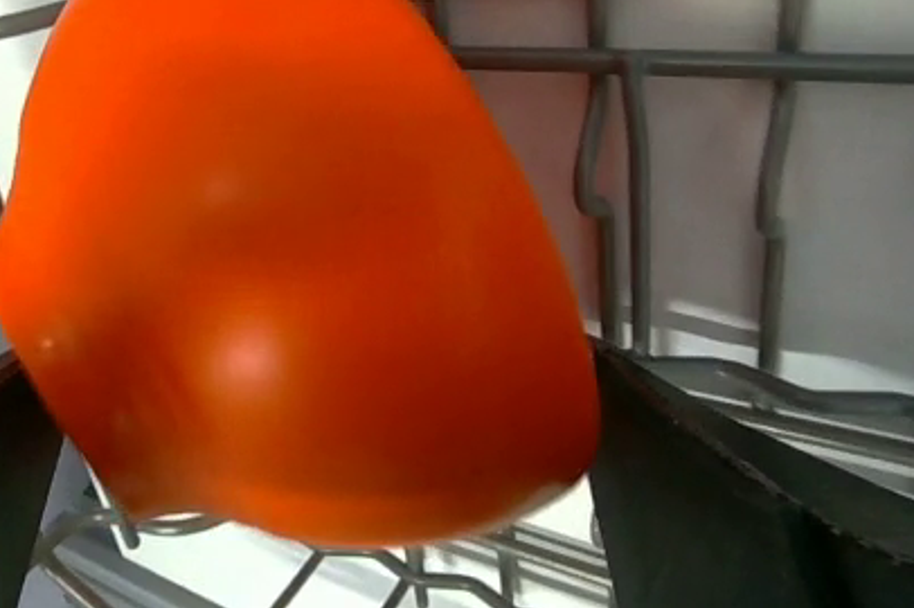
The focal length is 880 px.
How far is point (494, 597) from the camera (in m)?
0.230
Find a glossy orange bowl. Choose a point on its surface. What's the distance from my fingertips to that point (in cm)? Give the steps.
Where the fingertips would meet: pixel (323, 363), depth ≈ 14.9 cm
Glossy orange bowl: pixel (275, 280), depth ≈ 9.9 cm
Forward = object depth - fingertip depth = 9.9 - 14.9 = -5.0 cm
Right of the fingertips ≈ -0.3 cm
Down from the fingertips ≈ -1.5 cm
Straight-line distance = √(forward² + right² + down²) = √((-5.0)² + (-0.3)² + (-1.5)²) = 5.2 cm
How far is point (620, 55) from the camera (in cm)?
14.3
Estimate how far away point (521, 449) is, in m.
0.105
